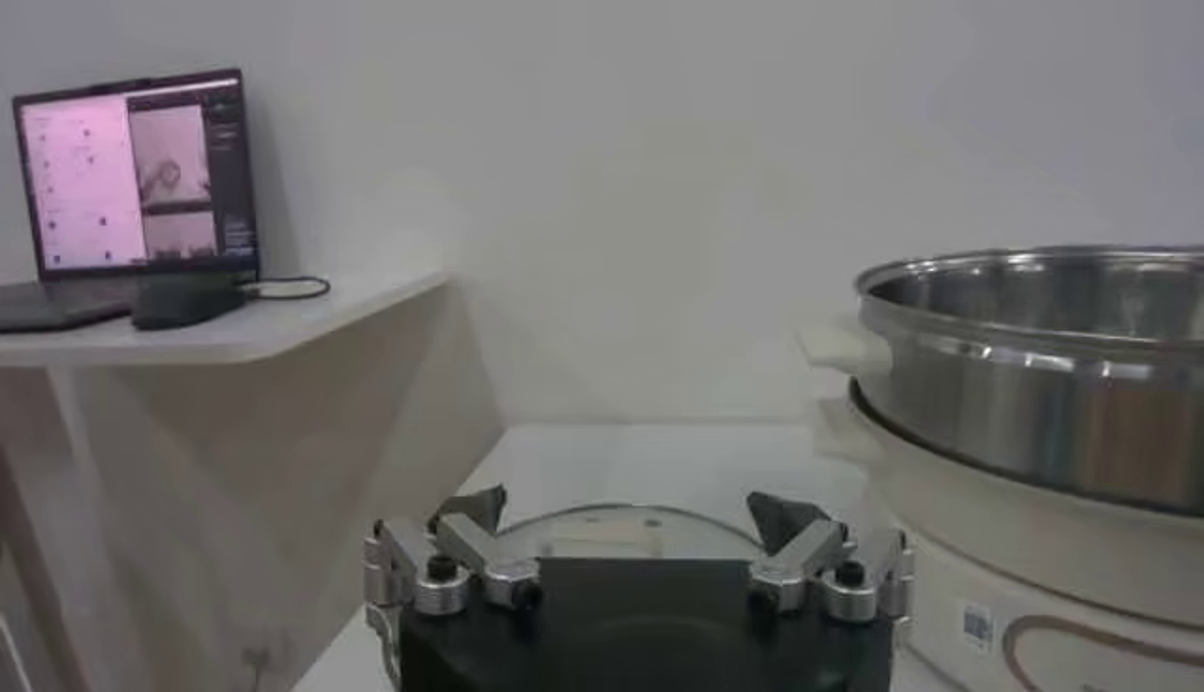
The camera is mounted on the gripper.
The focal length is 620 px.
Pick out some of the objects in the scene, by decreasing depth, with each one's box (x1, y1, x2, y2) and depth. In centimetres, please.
black laptop: [0, 70, 260, 333]; 80.1 cm
clear glass lid: [497, 504, 762, 560]; 53.6 cm
black computer mouse: [132, 275, 248, 331]; 52.3 cm
stainless steel steamer pot: [852, 246, 1204, 515]; 26.3 cm

